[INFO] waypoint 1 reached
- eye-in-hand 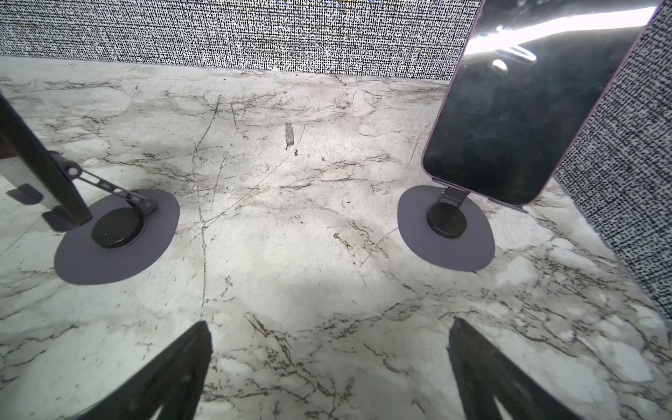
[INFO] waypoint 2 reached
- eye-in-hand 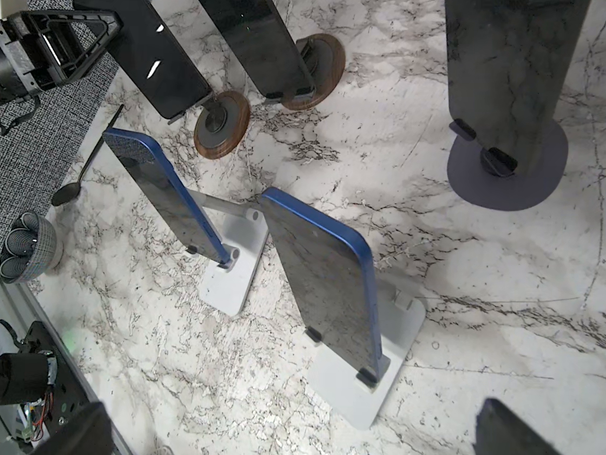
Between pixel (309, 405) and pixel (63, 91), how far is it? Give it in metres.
Between pixel (63, 91) and pixel (309, 405), the distance is 0.714 metres.
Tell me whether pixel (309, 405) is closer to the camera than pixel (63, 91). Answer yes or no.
yes
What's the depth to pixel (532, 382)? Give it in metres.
The distance between the lens and pixel (532, 382) is 0.256 metres.
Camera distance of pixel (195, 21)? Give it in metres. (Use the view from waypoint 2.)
The range from the camera to pixel (195, 21) is 0.593 metres.
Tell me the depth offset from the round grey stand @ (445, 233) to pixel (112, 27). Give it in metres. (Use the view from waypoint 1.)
Pixel (112, 27) sits deeper in the scene than the round grey stand @ (445, 233), by 0.169 metres.
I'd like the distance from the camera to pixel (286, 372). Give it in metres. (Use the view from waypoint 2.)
Pixel (286, 372) has a depth from the camera of 0.350 metres.
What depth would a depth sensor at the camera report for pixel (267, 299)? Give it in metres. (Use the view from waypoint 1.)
As far as I can tell, pixel (267, 299) is 0.163 metres from the camera.
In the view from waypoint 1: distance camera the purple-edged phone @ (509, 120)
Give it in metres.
The purple-edged phone @ (509, 120) is at a depth of 0.135 metres.
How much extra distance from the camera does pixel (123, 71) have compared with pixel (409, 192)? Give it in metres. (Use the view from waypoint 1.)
The front-to-back separation from pixel (409, 192) back to pixel (123, 71) is 0.114 metres.
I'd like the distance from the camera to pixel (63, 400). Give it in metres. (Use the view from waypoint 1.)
Pixel (63, 400) lies at roughly 0.126 metres from the camera.
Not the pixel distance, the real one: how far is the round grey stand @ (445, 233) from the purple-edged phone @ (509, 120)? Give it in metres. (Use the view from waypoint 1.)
The segment joining the round grey stand @ (445, 233) and the purple-edged phone @ (509, 120) has a length of 0.093 metres.
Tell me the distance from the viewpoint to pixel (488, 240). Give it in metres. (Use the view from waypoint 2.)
Looking through the camera, pixel (488, 240) is about 0.293 metres away.
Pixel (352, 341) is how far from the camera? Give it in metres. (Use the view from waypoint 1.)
From where the picture was taken, pixel (352, 341) is about 0.150 metres away.
